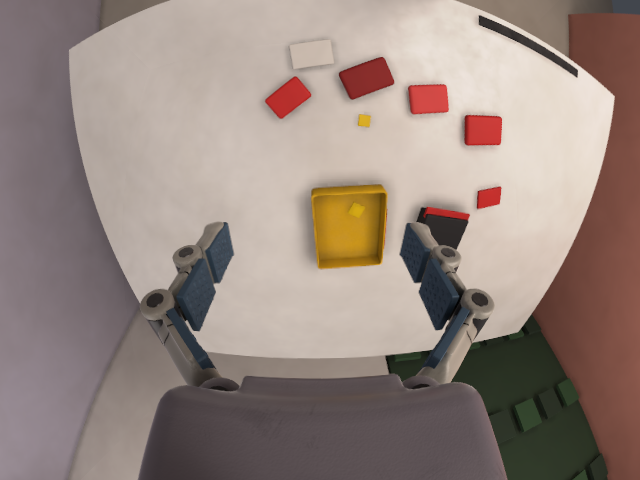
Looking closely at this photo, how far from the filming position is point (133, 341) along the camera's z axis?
1276 mm

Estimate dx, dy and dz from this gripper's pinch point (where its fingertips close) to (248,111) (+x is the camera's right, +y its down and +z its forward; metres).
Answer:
(-0.160, -0.290, 0.362)

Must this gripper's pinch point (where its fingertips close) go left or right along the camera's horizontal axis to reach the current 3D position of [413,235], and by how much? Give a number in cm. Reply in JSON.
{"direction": "right", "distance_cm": 5.1}

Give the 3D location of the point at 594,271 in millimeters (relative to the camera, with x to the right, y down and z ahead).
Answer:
(1741, 200, 900)

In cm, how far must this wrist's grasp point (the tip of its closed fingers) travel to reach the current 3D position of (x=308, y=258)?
59.1

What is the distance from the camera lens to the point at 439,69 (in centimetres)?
44.4

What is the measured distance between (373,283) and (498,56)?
2.527 ft

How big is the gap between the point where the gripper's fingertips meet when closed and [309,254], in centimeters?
58.2

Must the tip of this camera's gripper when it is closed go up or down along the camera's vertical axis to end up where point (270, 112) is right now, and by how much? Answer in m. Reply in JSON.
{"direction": "up", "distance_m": 0.285}

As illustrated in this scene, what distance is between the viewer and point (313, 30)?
0.405 meters

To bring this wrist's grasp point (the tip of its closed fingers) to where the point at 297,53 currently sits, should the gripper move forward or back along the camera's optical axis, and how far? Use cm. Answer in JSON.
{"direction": "forward", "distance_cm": 28.7}

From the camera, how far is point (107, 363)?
1069mm

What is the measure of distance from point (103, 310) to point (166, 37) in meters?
1.558

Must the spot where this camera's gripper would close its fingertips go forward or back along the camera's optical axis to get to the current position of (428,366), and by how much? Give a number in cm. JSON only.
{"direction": "back", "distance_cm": 7.1}

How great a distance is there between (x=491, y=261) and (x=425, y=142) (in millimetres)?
522

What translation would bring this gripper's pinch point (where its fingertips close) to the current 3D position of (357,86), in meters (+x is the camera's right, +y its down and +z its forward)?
(0.081, -0.326, 0.323)

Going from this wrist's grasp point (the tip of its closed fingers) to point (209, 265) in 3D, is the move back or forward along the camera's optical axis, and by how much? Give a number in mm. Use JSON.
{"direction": "back", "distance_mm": 23}

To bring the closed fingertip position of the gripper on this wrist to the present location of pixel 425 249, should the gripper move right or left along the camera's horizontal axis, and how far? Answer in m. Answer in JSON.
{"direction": "right", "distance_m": 0.053}

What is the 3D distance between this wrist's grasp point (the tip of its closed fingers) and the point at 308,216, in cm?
51.8

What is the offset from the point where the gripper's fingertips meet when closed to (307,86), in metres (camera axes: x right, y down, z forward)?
(-0.026, -0.334, 0.337)
